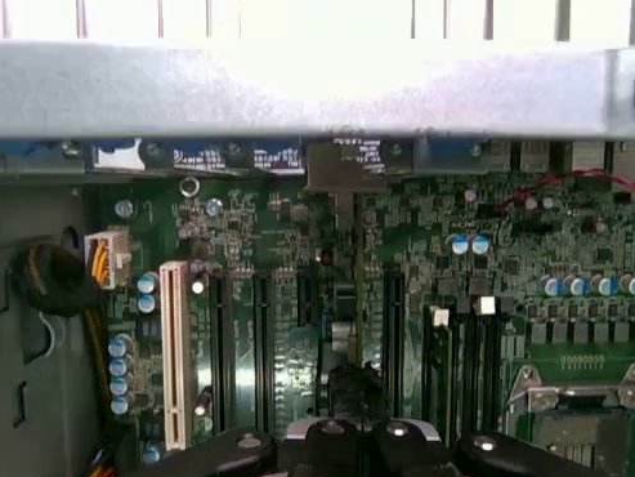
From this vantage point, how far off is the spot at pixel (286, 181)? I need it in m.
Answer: 0.236 m
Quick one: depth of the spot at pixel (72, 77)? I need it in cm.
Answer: 8.5 cm
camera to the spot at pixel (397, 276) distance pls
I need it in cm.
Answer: 23.5 cm
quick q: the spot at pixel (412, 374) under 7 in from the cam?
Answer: no
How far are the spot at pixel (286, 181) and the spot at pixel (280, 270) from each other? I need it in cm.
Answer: 4.2 cm
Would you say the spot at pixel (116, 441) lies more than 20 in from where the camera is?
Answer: no
